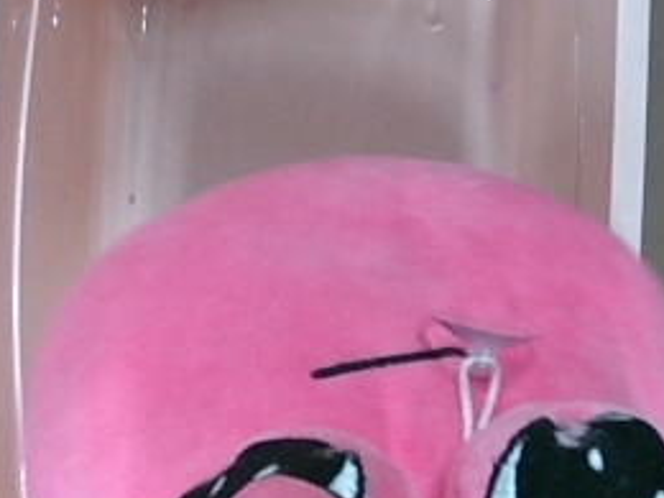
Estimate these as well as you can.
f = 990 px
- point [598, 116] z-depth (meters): 0.353
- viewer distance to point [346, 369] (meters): 0.214
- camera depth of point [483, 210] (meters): 0.235
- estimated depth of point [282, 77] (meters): 0.475
